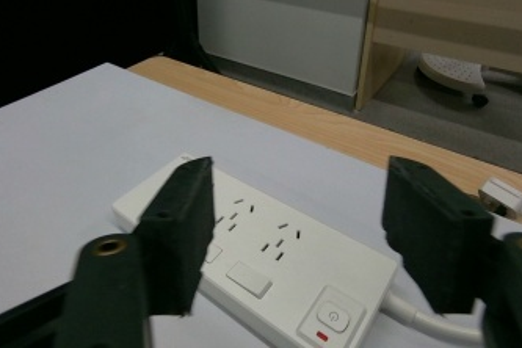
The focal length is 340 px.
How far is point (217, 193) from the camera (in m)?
0.29
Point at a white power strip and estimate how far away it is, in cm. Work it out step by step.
Pixel: (300, 281)
Edge pixels: (251, 328), (308, 216)
Apparent span = sqrt((308 - 251)^2 + (328 - 216)^2) = 126 px
Real span ≈ 8.8 cm
Depth = focal length * real span / apparent span = 340 * 8.8 / 126 = 23.7 cm
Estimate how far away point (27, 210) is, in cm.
31.2
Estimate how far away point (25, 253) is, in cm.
27.5
